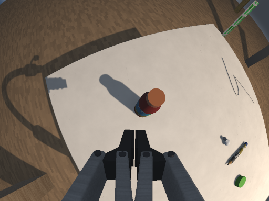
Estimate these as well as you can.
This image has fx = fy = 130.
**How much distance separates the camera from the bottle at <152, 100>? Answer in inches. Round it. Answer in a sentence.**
The bottle at <152, 100> has a depth from the camera of 8 in.

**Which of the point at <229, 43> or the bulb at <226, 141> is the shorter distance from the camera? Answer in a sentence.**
Of the two, the point at <229, 43> and the bulb at <226, 141>, the one nearest the camera is the bulb at <226, 141>.

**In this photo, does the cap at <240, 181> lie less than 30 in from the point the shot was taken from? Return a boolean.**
True

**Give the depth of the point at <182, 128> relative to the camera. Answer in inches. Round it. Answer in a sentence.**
The camera is separated from the point at <182, 128> by 13 in.

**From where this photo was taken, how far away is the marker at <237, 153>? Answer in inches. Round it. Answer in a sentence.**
The camera is separated from the marker at <237, 153> by 12 in.

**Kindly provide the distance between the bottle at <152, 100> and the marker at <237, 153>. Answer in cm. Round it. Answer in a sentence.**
Taking depth into account, the bottle at <152, 100> and the marker at <237, 153> are 42 cm apart.

